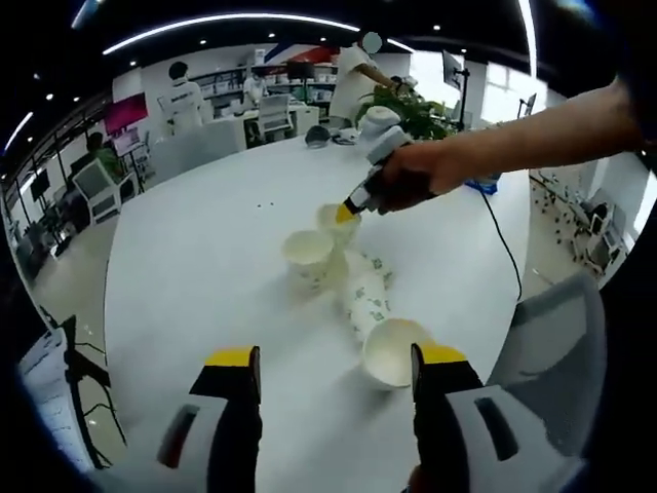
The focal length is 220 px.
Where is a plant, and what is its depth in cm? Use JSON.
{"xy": [421, 115], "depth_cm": 61.3}
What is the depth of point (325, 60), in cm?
411.4
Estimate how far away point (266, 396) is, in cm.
21.5
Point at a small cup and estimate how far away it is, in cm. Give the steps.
Location: (343, 231)
Edge pixels: (316, 214), (353, 235)
Size in the image = √((353 − 316)² + (235 − 214)²) = 43 px
Real size ≈ 7.1 cm
Depth = focal length × real size / size in the image = 220 × 7.1 / 43 = 36.3 cm
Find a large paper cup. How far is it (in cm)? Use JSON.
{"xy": [386, 348], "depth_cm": 19.4}
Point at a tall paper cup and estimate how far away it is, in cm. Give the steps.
Location: (365, 307)
Edge pixels: (346, 313), (385, 296)
Size in the image = √((385 − 346)² + (313 − 296)²) = 43 px
Real size ≈ 5.4 cm
Depth = focal length × real size / size in the image = 220 × 5.4 / 43 = 27.6 cm
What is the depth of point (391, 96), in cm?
65.2
